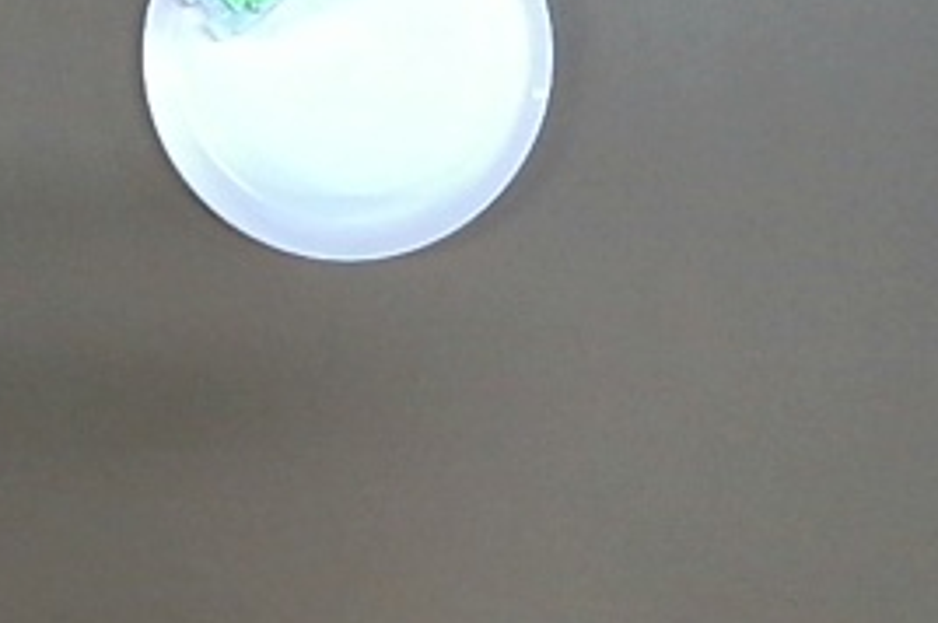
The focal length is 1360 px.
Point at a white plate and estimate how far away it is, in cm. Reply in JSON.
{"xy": [404, 131], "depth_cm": 62.6}
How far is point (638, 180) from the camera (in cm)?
63.1
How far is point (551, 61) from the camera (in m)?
0.614
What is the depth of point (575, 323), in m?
0.639
